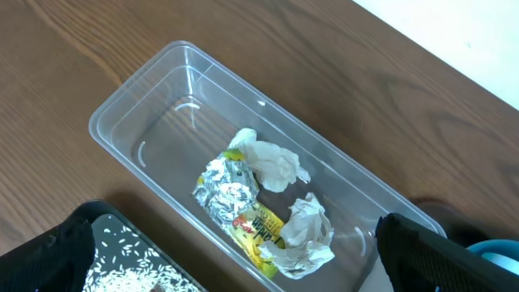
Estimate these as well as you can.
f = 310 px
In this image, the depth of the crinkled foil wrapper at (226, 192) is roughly 315 millimeters.
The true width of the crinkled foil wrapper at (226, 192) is 66 millimeters.
